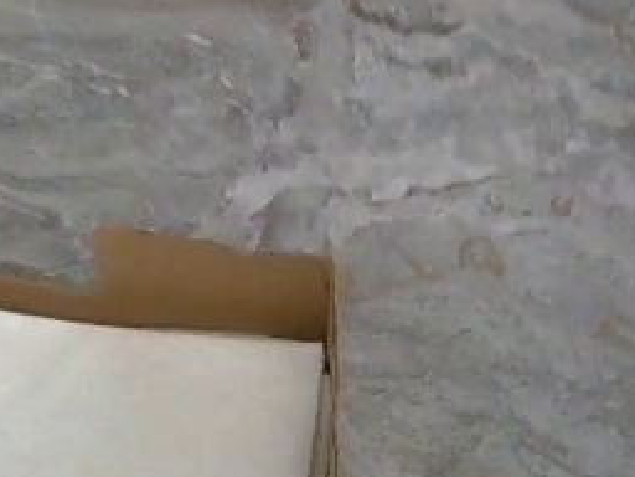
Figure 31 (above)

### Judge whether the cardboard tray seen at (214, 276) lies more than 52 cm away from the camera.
No.

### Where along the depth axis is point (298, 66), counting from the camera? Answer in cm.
35.8

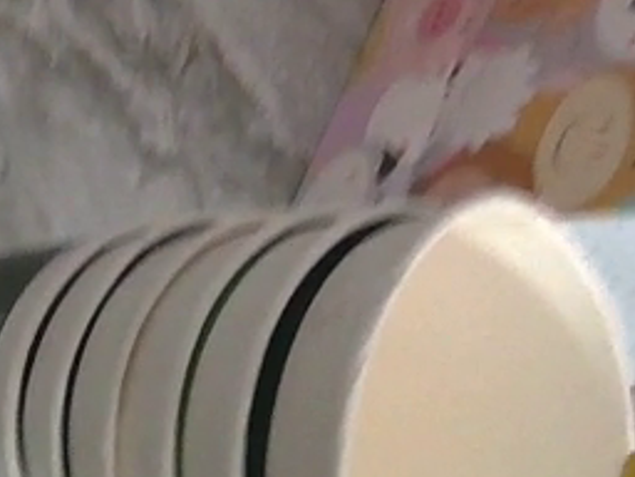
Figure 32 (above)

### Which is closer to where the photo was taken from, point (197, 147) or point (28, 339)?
point (28, 339)

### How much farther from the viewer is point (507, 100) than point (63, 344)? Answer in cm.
16.6

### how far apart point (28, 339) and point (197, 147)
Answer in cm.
18.0

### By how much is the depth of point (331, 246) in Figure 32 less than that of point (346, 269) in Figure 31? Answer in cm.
13.6

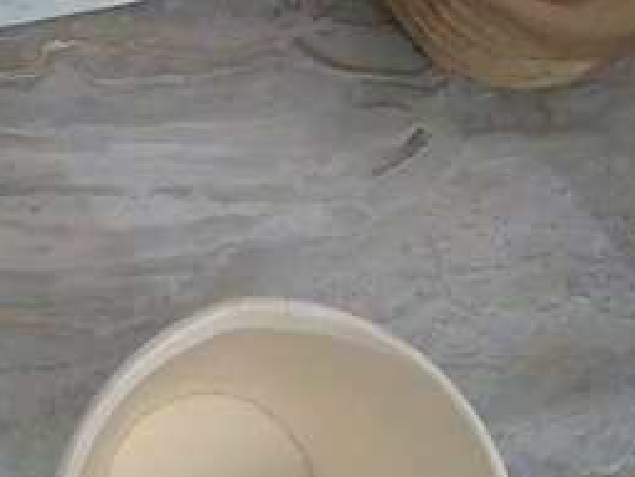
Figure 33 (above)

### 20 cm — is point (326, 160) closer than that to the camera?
No.

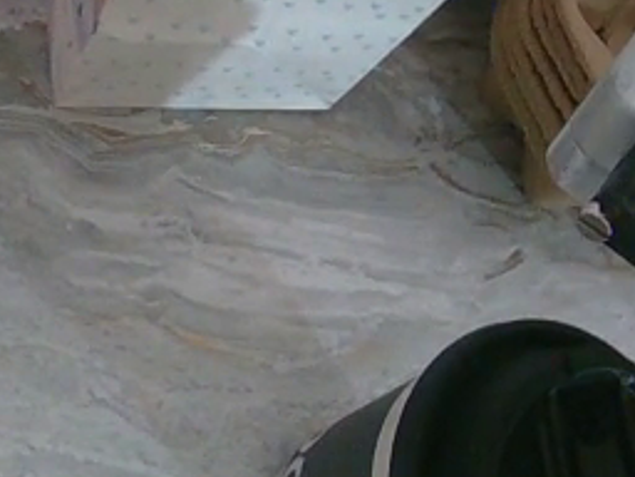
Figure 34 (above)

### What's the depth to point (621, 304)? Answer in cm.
42.6

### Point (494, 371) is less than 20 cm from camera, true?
No.

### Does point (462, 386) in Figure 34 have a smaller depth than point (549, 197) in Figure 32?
Yes.

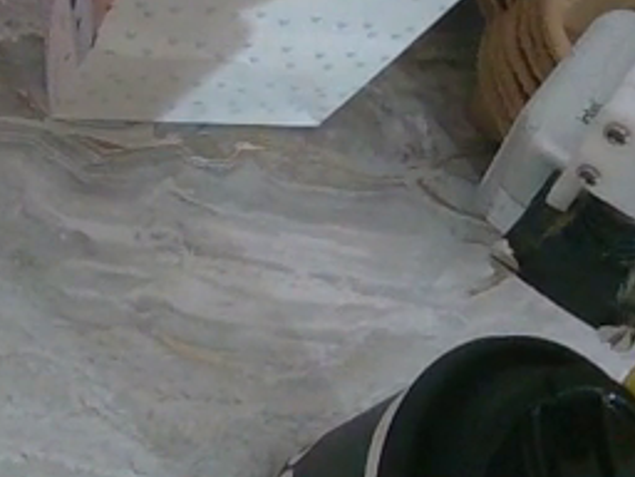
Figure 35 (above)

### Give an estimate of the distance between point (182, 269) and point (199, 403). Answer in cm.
4.8

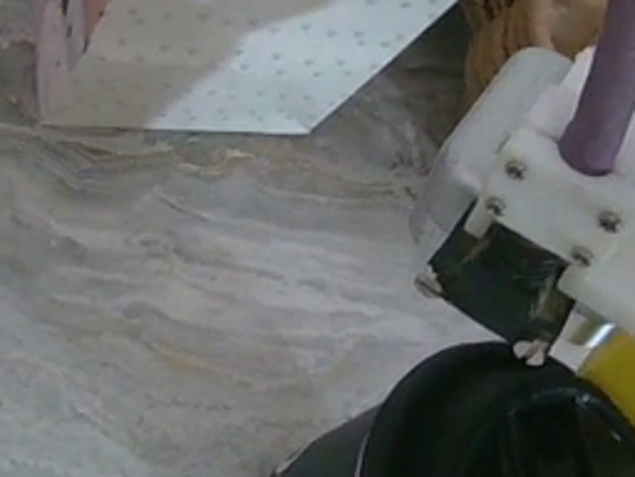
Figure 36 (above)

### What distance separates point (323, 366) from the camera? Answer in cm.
37.1

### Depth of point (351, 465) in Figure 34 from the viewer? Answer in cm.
26.8

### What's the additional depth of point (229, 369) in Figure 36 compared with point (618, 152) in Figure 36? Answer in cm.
18.7

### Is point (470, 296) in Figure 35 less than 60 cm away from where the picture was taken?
Yes.

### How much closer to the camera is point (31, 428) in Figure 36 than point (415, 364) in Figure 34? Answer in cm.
6.3

